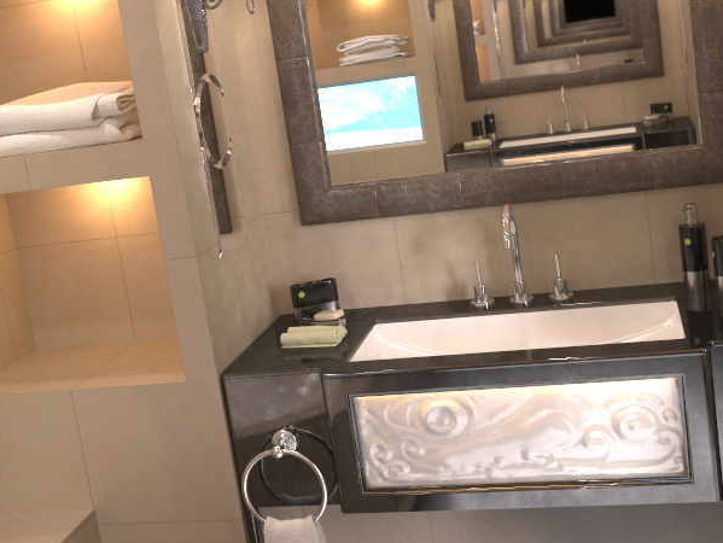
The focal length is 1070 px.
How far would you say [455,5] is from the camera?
262 centimetres

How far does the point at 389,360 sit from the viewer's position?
2397 mm

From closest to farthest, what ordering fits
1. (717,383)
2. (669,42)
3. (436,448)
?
1. (717,383)
2. (436,448)
3. (669,42)

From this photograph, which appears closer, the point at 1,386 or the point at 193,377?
the point at 193,377

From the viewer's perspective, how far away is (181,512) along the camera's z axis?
2.58 meters

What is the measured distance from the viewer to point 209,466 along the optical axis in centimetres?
254

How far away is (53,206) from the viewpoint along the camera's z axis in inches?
113

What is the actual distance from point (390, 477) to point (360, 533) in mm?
608

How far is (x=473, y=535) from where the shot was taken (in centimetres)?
289

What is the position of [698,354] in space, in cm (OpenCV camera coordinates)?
(68, 17, 218)

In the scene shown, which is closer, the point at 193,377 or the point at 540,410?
the point at 540,410

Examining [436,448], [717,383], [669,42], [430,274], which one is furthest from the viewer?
[430,274]

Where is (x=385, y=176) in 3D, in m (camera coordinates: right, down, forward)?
(0.06, -0.25, 2.77)

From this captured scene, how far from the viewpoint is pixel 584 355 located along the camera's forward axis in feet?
7.35

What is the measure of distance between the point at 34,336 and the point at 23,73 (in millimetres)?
729

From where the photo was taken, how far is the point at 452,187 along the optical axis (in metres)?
2.71

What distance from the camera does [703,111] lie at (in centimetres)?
255

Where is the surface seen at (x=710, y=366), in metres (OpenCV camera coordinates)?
(0.70, 0.19, 2.18)

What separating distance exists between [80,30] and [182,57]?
1.52ft

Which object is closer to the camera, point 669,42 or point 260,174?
point 669,42

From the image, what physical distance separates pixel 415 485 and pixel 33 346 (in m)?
1.21

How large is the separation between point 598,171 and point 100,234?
1.31m

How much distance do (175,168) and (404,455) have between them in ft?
2.68
